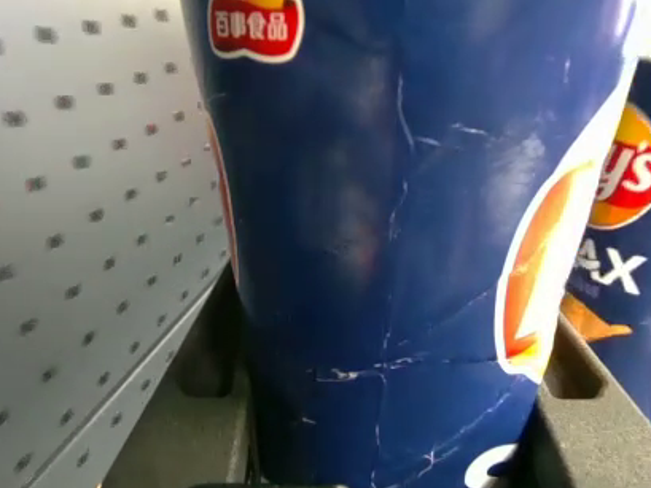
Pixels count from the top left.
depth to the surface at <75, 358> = 26.2 centimetres
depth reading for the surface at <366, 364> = 6.1 centimetres
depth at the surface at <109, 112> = 28.0 centimetres
